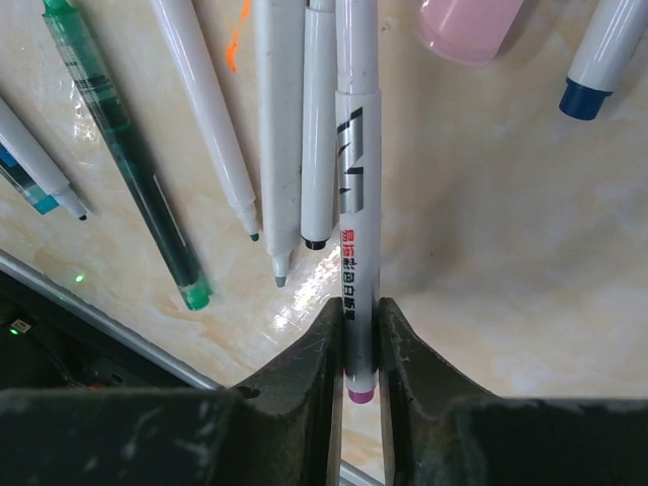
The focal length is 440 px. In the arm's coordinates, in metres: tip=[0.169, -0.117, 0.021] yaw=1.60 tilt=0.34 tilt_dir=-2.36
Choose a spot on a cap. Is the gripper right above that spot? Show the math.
Cap: pixel (581, 101)
Where the gripper would land: (371, 284)
Gap right in the picture ≈ 0.051 m
Gap up in the picture ≈ 0.074 m
Picture right, in the arm's axes = (cos(yaw), sin(yaw)) = (cos(1.60), sin(1.60)) = (-0.029, 1.000)
Picture up, in the arm's axes = (-sin(yaw), cos(yaw)) = (-1.000, -0.029)
Move = gap right × picture right + gap up × picture up = 0.051 × (-0.029, 1.000) + 0.074 × (-1.000, -0.029) = (-0.075, 0.049) m
Goal = tip + move = (0.169, -0.117) + (-0.075, 0.049) = (0.094, -0.068) m
Distance to move = √((-0.075)² + 0.049²) = 0.090 m
Lined up (within 0.02 m)? 0.090 ≥ 0.02, so no
